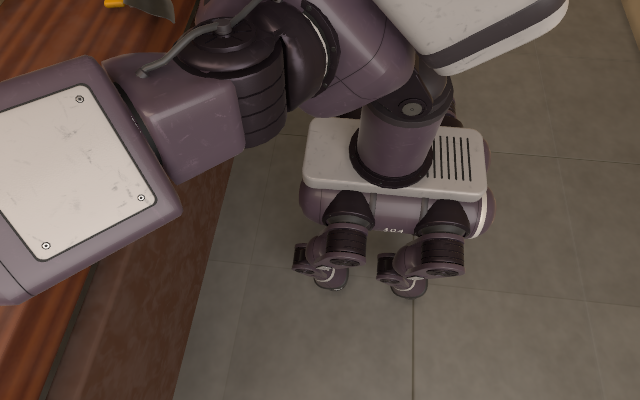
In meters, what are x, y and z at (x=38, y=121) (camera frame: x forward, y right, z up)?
(0.259, -0.199, 0.055)

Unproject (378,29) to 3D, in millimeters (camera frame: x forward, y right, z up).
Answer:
(432, 69, 201)

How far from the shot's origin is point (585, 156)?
5.080ft

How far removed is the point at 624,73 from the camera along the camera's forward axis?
68.74 inches

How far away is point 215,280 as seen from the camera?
134.3cm

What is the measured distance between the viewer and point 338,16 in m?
0.393

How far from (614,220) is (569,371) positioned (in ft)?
2.047

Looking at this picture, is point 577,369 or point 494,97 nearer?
point 577,369

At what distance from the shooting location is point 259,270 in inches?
53.43

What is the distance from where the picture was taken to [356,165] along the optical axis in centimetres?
84.2

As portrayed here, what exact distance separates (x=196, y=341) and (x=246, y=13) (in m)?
1.173

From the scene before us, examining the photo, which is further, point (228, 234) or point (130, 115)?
point (228, 234)

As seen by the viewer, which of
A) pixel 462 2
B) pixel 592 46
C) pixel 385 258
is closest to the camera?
pixel 462 2

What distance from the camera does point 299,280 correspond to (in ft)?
4.391

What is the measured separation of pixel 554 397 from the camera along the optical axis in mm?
1162

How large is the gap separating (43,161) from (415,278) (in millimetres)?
826

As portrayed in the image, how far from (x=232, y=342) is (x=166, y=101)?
112.4cm

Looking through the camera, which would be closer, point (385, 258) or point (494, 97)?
point (385, 258)

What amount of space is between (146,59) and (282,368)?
43.92 inches

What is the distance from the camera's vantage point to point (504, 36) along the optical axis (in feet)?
1.353

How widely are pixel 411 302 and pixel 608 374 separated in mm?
653

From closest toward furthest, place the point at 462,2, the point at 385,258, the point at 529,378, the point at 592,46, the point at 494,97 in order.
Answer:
the point at 462,2 → the point at 385,258 → the point at 529,378 → the point at 494,97 → the point at 592,46

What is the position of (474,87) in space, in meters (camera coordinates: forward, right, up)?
(1.723, 0.727, 0.529)
